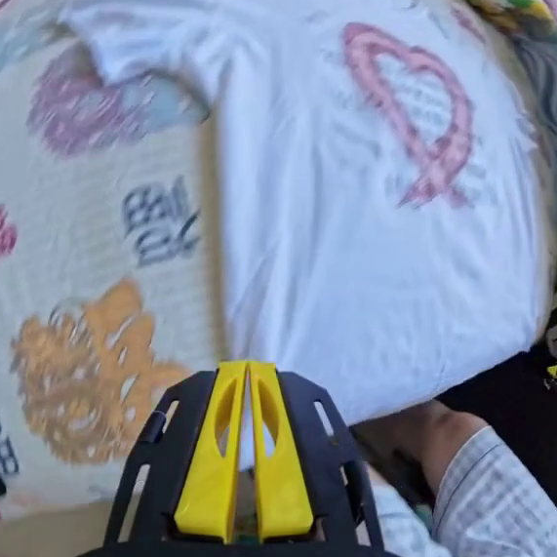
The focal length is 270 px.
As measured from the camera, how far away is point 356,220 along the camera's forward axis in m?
0.278

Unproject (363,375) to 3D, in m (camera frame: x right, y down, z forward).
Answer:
(0.097, 0.102, 0.285)

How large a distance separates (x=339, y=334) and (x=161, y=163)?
233mm

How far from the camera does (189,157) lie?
230mm

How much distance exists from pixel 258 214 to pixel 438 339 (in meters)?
0.265

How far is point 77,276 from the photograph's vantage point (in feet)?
0.663

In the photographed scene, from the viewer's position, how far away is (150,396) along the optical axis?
0.223 m

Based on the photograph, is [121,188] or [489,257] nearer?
[121,188]

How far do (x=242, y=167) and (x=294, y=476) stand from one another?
0.245m

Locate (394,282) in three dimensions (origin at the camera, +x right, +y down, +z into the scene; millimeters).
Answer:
(127, -1, 292)

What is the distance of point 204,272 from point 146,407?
5.54 inches

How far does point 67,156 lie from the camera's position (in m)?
0.196

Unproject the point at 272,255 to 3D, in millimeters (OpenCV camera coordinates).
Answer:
(-5, -22, 256)

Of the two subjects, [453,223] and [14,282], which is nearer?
[14,282]

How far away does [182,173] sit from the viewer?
228mm

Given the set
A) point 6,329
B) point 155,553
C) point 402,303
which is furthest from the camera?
point 402,303

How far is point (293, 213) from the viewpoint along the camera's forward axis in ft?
0.856

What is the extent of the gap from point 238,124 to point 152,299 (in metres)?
0.180

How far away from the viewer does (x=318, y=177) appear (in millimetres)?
267

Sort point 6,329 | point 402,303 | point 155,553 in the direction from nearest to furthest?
point 155,553, point 6,329, point 402,303

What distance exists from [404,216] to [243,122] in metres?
0.188

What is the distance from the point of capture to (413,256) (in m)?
0.297
